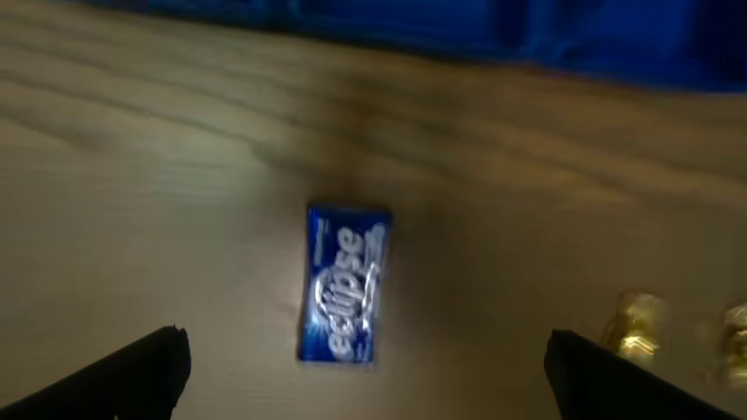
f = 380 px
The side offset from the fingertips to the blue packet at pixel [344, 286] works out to 13 millimeters left.
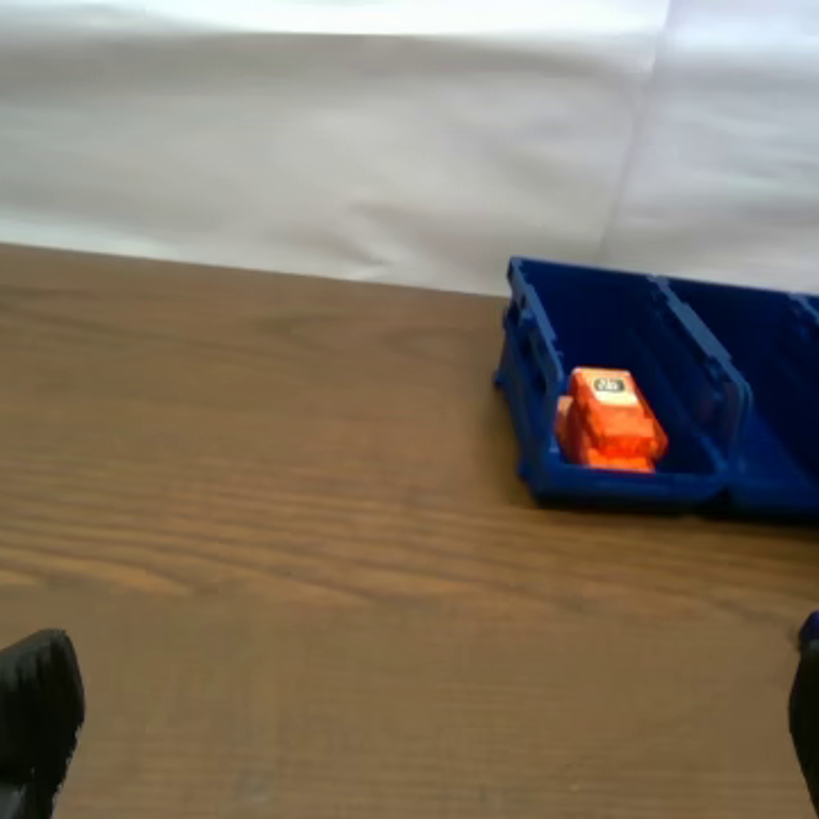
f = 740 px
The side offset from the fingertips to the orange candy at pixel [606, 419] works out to 79 millimeters right.
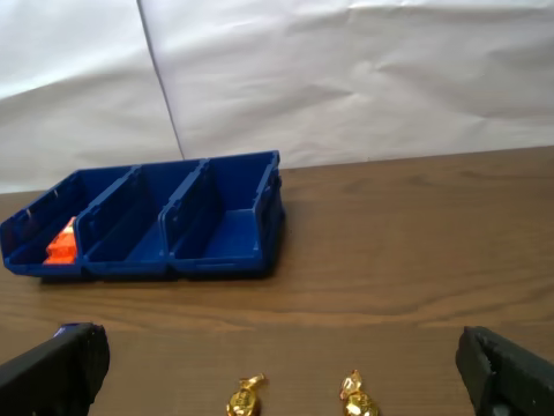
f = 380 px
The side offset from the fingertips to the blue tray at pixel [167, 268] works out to 127 millimeters left.
